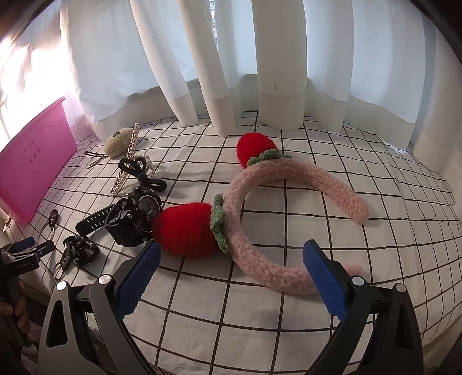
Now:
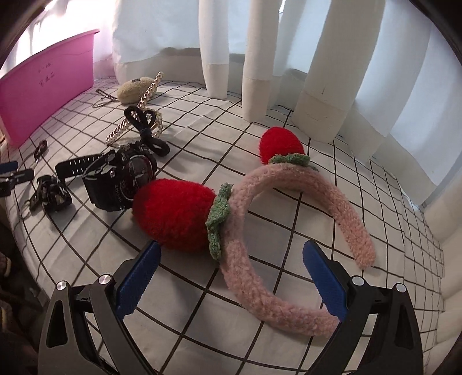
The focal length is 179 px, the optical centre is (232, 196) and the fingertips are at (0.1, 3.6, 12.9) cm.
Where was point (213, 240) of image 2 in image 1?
[219, 238]
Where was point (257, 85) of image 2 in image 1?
[218, 104]
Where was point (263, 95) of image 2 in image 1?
[227, 110]
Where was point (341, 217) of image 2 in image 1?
[325, 187]
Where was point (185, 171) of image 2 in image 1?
[184, 197]
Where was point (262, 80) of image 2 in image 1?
[221, 98]
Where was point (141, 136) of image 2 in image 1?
[139, 180]
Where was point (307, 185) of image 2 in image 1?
[286, 172]
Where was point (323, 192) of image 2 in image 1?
[302, 173]
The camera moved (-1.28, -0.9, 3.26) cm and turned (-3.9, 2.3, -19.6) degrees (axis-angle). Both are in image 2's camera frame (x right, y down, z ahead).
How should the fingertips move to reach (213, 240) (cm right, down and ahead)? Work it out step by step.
In image 1: (219, 238)
Lens distortion: small
Corrected for the turn = (219, 238) rotated by (3.9, -2.3, 19.6) degrees = (201, 218)
Disparity in y = 218 - 240 = -22 px
Pixels from centre = 218 - 196 = 22 px
Depth = (focal length · move down - pixels from centre · move ahead) / disparity = (179 · (-0.9) - 22 · 3.26) / (-22) = (-161.1 - 71.72) / (-22) = -232.82 / (-22) = 10.6 cm
Right of the camera = (x - centre x) · depth / focal length = (213 - 232) · 10.6 / 179 = -1.1 cm
Down from the camera = (y - centre y) · depth / focal length = (240 - 196) · 10.6 / 179 = 2.6 cm
From the fingertips = (right, down, depth) - fingertips = (-1.1, 2.6, 10.6) - (0.1, 3.6, 12.9) = (-1.2, -1.0, -2.3) cm
Between the fingers? maybe
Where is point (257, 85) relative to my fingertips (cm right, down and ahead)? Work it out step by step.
In image 1: (218, 104)
Lens distortion: too large to triangulate
Depth ≈ 20.8 cm
Right of the camera ≈ 3.4 cm
Down from the camera ≈ -15.3 cm
From the fingertips = (right, down, depth) - fingertips = (3.4, -15.3, 20.8) - (0.1, 3.6, 12.9) = (3.3, -18.9, 7.9) cm
Between the fingers? no
